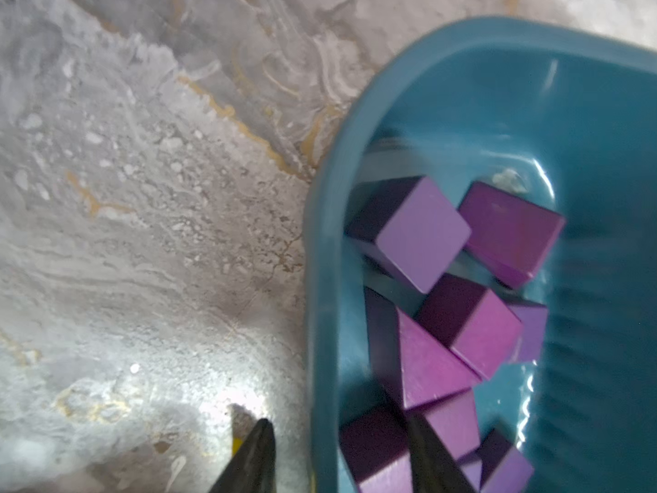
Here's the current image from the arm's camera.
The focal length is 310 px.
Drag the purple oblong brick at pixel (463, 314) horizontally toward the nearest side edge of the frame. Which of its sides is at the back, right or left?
left
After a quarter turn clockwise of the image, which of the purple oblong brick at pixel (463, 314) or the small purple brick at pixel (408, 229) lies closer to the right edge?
the small purple brick
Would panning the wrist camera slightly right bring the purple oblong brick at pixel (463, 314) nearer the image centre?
yes
